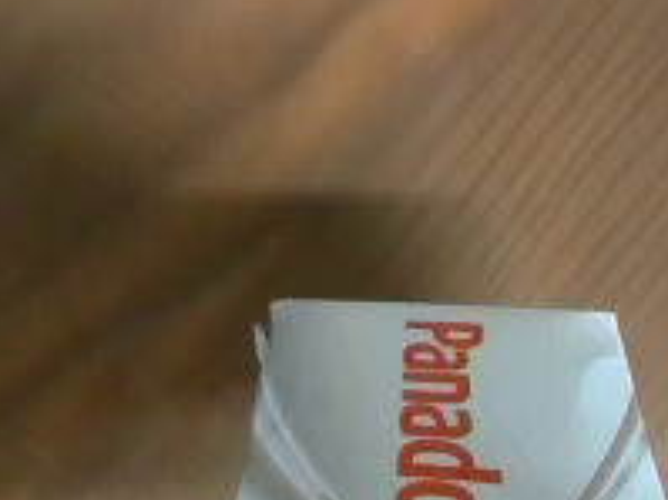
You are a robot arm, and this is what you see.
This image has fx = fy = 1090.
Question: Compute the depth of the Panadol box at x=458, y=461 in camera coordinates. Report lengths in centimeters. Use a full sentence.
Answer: From where the picture was taken, the Panadol box at x=458, y=461 is about 12.0 centimeters away.

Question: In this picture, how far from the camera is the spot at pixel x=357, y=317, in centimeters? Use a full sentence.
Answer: The spot at pixel x=357, y=317 appears at a camera distance of 14.5 centimeters.

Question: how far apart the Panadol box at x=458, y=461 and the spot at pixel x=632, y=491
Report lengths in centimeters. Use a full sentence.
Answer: The estimated distance from the spot at pixel x=632, y=491 to the Panadol box at x=458, y=461 is 1.9 centimeters.

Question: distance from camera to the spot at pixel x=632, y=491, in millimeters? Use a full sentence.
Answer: The spot at pixel x=632, y=491 sits 112 millimeters from the camera.

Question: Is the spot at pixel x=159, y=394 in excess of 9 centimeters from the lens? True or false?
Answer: True

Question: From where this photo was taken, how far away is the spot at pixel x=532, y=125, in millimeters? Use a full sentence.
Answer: The z-distance from the camera to the spot at pixel x=532, y=125 is 196 millimeters.

